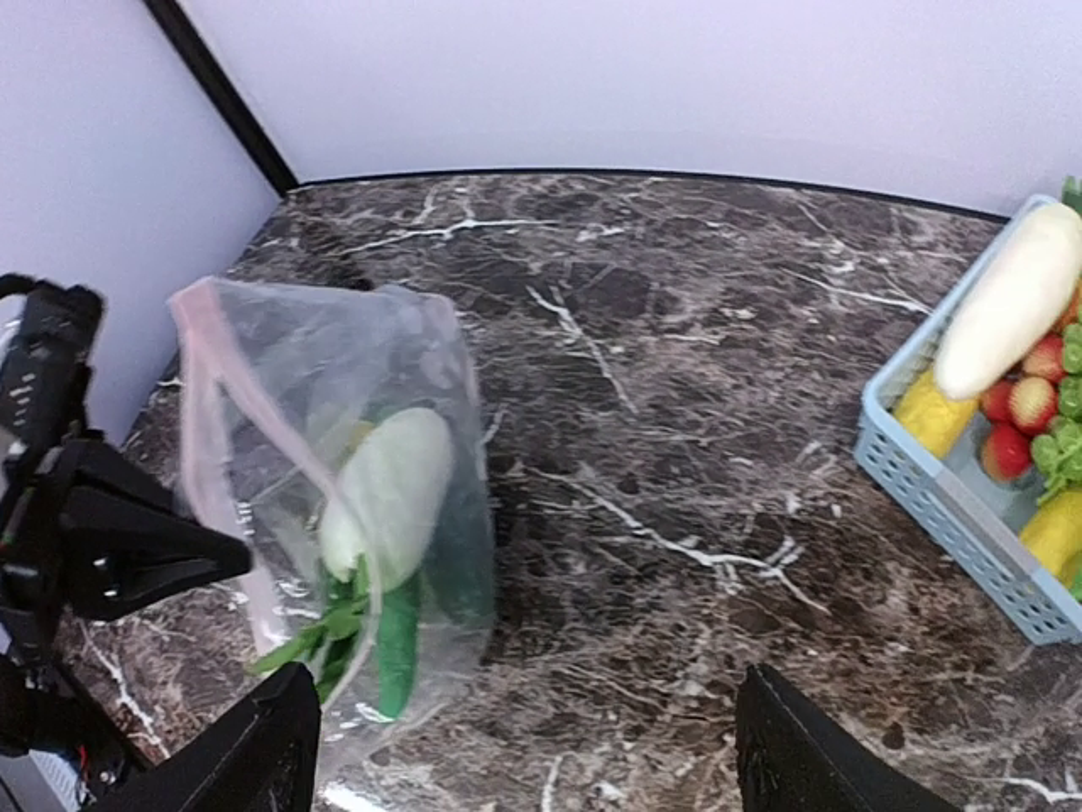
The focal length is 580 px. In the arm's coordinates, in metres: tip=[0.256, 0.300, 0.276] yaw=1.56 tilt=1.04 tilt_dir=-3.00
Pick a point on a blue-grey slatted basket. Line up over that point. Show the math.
Blue-grey slatted basket: at (964, 491)
Spot straight below the gripper: (644, 722)
Gap right in the image ≈ 0.192 m
Gap up in the image ≈ 0.086 m
Image right, in the arm's axes = (cos(yaw), sin(yaw)) = (cos(1.56), sin(1.56)) = (0.011, 1.000)
Image up, in the arm's axes = (-sin(yaw), cos(yaw)) = (-1.000, 0.011)
Move = gap right × image right + gap up × image up = 0.192 × (0.011, 1.000) + 0.086 × (-1.000, 0.011) = (-0.084, 0.193) m
Goal = tip + move = (0.256, 0.300) + (-0.084, 0.193) = (0.172, 0.493) m
Distance to move = √((-0.084)² + 0.193²) = 0.210 m
Already lined up (within 0.02 m)? 0.210 ≥ 0.02, so no
